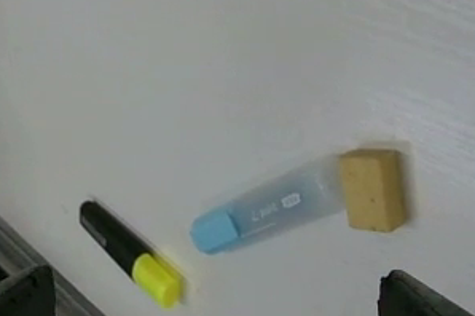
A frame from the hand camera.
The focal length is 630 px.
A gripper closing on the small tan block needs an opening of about 2.3 cm.
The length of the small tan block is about 3.3 cm.
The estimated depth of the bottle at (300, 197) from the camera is 28.8 cm.
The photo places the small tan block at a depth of 25.2 cm.
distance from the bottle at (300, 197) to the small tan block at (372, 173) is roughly 4.5 cm
